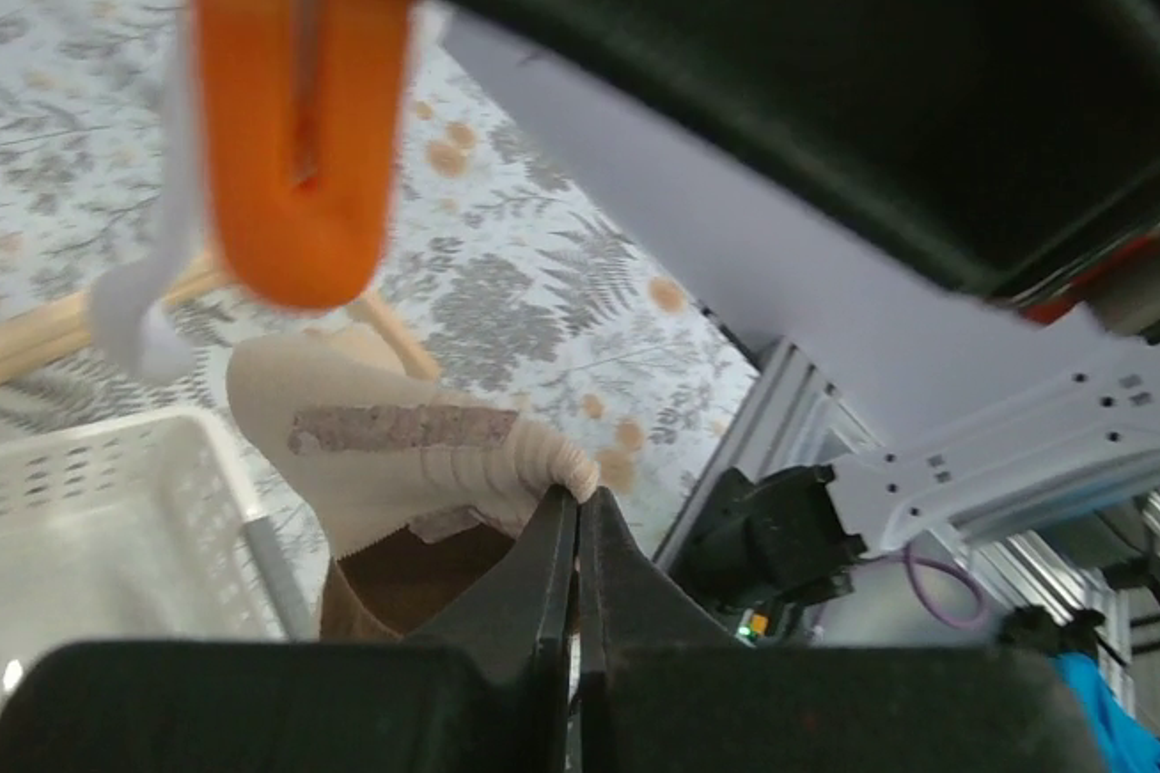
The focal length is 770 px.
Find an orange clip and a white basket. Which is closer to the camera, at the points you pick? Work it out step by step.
Orange clip: at (297, 149), depth ~ 5.5 cm
White basket: at (31, 545), depth ~ 36.5 cm
Comparison: 5.5 < 36.5
Closer to the camera: orange clip
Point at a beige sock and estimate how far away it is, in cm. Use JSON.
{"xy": [401, 456], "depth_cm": 15.2}
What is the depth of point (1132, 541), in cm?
88.8
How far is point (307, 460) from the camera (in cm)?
15.9
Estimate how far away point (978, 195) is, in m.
0.069
